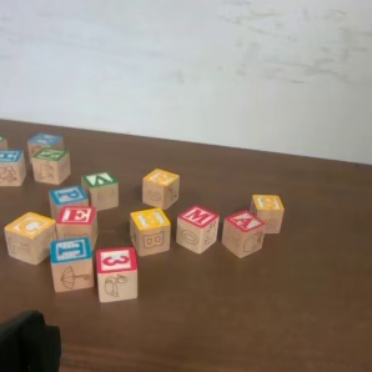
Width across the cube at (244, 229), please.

The width across the cube at (244, 229) works out to 41 millimeters.

